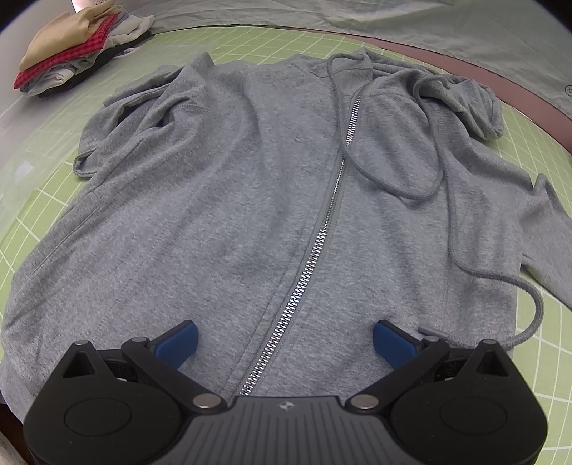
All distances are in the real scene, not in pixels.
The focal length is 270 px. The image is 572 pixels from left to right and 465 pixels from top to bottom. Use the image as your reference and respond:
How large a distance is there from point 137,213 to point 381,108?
0.225 meters

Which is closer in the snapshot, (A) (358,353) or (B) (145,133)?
(A) (358,353)

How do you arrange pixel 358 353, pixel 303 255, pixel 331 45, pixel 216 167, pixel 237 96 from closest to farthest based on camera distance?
pixel 358 353
pixel 303 255
pixel 216 167
pixel 237 96
pixel 331 45

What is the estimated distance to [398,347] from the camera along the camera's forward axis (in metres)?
0.106

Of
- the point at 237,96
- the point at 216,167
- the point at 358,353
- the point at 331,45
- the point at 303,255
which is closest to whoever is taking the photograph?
the point at 358,353

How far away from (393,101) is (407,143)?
0.154 ft

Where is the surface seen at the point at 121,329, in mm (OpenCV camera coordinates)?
(-101, 42, 139)

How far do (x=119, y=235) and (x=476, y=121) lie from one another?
366mm

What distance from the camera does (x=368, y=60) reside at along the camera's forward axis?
0.253 m

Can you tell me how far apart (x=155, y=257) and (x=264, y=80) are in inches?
7.79

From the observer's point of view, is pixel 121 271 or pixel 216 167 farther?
pixel 216 167

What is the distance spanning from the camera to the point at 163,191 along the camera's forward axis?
0.183 m

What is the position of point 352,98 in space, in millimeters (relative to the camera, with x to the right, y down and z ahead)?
(67, -159, 221)

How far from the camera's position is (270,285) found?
6.05 inches

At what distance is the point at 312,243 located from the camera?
16.5 cm

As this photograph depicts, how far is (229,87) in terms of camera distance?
0.219 metres

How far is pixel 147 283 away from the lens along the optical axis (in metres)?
0.152

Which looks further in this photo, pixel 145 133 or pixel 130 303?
pixel 145 133

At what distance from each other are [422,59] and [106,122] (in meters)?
0.514

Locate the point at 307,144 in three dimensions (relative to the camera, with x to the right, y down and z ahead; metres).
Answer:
(0.018, -0.092, 0.197)

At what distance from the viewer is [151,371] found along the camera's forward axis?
70 millimetres

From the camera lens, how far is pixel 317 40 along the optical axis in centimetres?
35.1

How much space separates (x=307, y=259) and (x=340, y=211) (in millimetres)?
42
